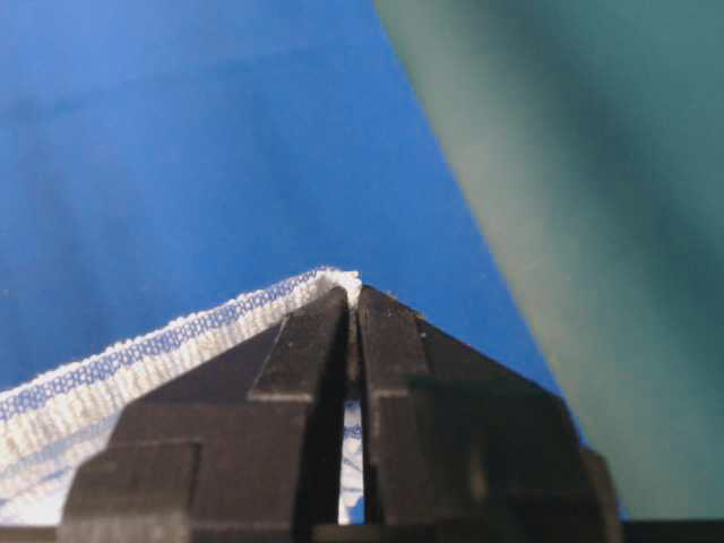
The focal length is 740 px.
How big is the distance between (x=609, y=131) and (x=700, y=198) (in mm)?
59

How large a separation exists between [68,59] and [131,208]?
0.098m

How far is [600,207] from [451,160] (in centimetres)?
7.9

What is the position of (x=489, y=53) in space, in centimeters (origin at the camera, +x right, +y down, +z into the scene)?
(7.4, -12.9, 41.6)

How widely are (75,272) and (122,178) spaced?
0.054 meters

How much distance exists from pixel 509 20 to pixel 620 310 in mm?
187

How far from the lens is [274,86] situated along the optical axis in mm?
390

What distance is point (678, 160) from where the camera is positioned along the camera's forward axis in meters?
0.394

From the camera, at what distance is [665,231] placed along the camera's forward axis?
37.3 centimetres

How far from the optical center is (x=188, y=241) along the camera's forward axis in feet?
1.123

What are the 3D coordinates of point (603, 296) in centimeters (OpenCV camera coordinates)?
(11.8, 0.7, 35.3)

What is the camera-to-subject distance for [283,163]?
0.369m

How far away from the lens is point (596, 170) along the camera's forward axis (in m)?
0.386

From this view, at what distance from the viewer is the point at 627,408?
330 millimetres

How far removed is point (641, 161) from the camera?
15.42 inches

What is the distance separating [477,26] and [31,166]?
25.4 centimetres

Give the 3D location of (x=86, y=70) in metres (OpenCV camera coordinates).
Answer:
(-0.140, -0.109, 0.380)

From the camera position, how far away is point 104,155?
14.10 inches
